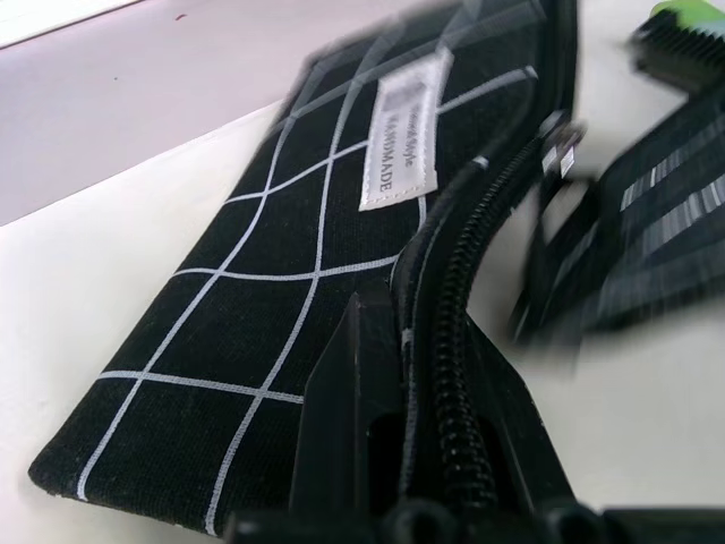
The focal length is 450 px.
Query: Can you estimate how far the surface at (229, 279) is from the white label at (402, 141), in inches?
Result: 2.7in
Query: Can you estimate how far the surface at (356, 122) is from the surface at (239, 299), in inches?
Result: 2.8in
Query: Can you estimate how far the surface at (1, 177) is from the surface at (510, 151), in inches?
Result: 10.3in
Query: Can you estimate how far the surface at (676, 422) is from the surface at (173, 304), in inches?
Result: 5.9in
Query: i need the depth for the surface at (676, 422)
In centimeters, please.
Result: 12.0cm
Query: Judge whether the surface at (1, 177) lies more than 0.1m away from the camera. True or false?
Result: true
